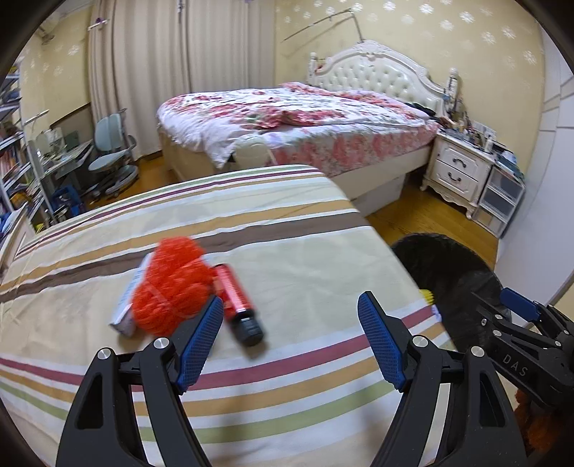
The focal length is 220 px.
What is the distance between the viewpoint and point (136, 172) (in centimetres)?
176.0

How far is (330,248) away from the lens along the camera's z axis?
0.225 meters

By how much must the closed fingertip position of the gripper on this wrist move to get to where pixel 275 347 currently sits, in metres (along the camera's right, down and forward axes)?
(-0.010, 0.041, 0.016)

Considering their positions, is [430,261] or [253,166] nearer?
[430,261]

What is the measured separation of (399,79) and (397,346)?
2.371 meters

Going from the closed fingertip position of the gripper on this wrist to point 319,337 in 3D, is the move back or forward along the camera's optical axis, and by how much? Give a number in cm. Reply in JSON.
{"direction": "forward", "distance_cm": 2.2}

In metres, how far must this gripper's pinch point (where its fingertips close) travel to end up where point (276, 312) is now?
0.045

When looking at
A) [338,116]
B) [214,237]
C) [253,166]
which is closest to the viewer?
[214,237]

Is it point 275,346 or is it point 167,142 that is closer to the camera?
point 275,346

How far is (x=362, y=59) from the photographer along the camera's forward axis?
165.4cm

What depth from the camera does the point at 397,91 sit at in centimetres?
157.8

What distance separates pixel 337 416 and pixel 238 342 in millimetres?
90

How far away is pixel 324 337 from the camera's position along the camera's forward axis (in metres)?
0.153

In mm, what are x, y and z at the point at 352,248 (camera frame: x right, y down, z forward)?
(65, 7, 225)

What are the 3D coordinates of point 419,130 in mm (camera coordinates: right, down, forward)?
(817, -701, 1089)

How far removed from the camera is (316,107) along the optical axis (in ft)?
2.903

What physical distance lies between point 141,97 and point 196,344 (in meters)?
2.782

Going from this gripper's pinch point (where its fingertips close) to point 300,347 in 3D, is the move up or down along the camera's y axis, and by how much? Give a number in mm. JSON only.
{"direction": "down", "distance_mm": 42}

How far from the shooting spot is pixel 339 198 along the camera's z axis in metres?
0.300

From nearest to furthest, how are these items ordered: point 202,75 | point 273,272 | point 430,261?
point 273,272 < point 430,261 < point 202,75

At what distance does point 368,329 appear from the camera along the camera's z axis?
0.096 meters

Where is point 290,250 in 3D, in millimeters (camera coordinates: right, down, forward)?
(0, 9, 220)

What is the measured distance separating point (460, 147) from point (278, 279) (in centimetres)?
175.9

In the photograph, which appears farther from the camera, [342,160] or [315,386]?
[342,160]

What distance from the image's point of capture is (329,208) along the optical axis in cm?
28.0

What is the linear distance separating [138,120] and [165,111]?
1039mm

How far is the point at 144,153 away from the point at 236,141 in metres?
2.409
